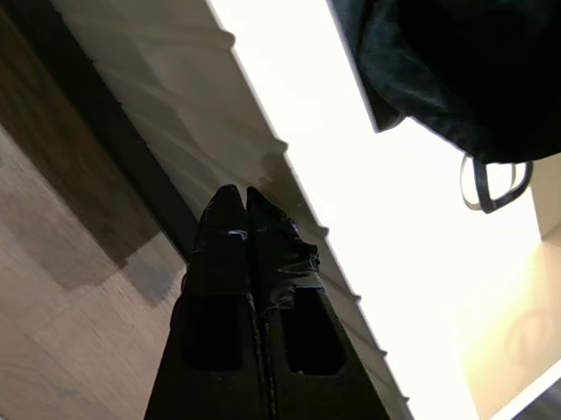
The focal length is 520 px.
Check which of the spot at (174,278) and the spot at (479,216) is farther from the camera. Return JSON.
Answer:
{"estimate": "spot at (174,278)"}
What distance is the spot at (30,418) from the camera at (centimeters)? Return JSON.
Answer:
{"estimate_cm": 54.6}
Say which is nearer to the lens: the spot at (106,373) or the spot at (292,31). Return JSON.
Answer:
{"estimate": "spot at (292,31)"}
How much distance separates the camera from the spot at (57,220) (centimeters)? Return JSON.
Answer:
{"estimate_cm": 49.2}
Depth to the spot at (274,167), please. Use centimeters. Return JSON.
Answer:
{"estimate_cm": 11.5}
